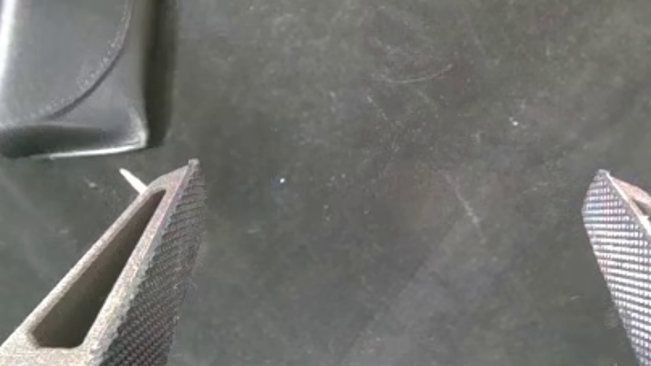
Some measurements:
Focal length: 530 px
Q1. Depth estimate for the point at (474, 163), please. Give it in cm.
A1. ~22.7 centimeters.

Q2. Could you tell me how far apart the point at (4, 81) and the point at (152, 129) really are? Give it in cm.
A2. ~6.6 centimeters.

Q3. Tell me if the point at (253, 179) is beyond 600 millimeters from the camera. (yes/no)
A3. No.

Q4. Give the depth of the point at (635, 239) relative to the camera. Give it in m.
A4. ~0.095 meters.

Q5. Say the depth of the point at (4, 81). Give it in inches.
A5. ~9.7 inches.

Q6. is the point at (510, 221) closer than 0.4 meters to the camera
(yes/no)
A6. Yes.

